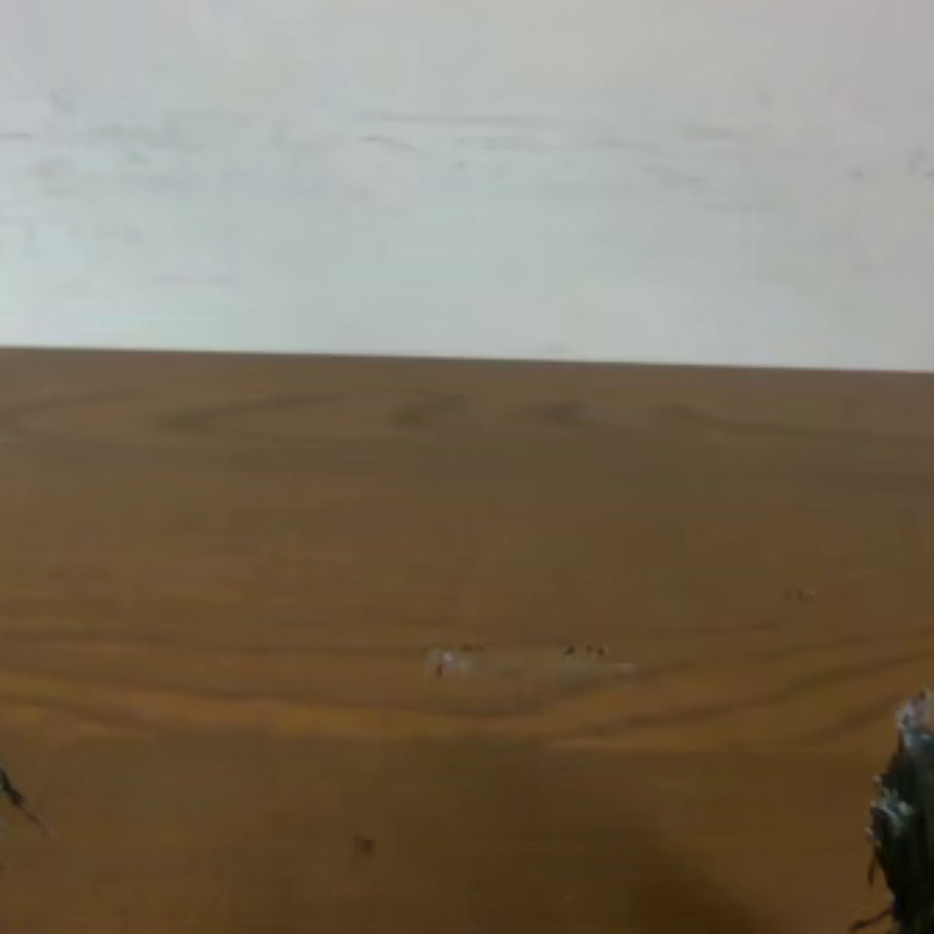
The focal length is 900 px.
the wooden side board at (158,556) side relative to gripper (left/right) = left
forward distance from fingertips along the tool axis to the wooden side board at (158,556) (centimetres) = 28.9
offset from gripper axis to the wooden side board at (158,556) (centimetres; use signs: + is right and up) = -11.8, -12.6
